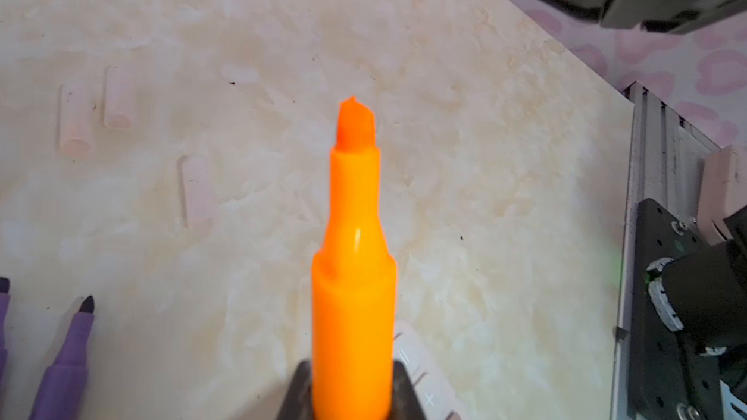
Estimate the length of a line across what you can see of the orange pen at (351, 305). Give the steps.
Physical span ≈ 1.4 cm
Edges: (312, 305), (395, 305)
Span in the image = 395 - 312 = 83 px
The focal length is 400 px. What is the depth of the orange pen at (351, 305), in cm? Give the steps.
Depth = focal length * physical span / span in the image = 400 * 1.4 / 83 = 6.7 cm
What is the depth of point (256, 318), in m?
0.203
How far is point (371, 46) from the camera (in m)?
0.352
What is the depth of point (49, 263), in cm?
18.1
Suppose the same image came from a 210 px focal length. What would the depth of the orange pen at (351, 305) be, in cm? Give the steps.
Depth = focal length * physical span / span in the image = 210 * 1.4 / 83 = 3.5 cm
